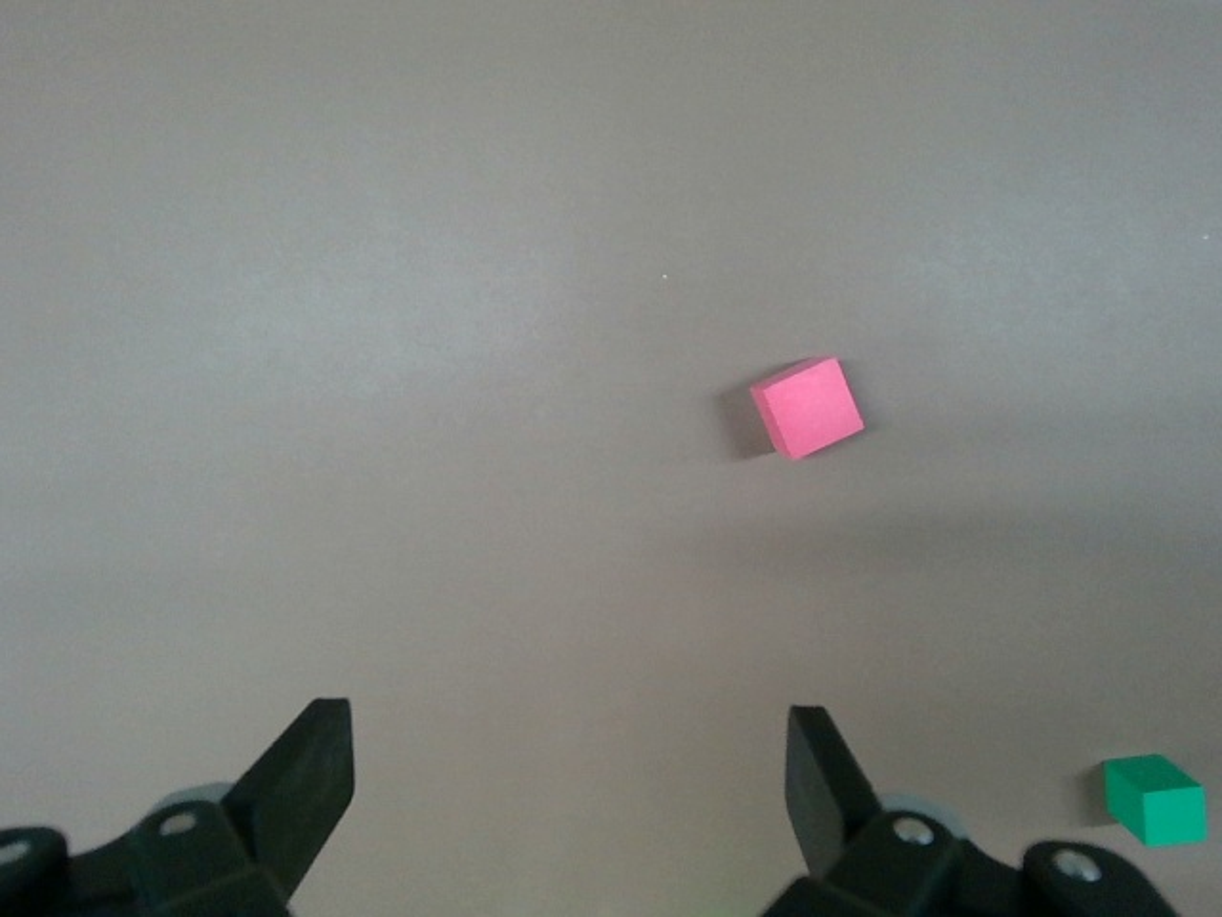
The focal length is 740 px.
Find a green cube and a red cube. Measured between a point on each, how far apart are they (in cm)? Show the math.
Green cube: pixel (1154, 799), depth ≈ 60.1 cm
Red cube: pixel (806, 405), depth ≈ 55.3 cm
Difference across the image ≈ 43.6 cm
Depth difference = 60.1 - 55.3 = 4.8 cm
Distance = √(difference across the image² + depth difference²) = √(43.6² + 4.8²) = 43.9 cm
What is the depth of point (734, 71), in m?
0.58
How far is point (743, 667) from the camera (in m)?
0.64
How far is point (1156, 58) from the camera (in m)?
0.57
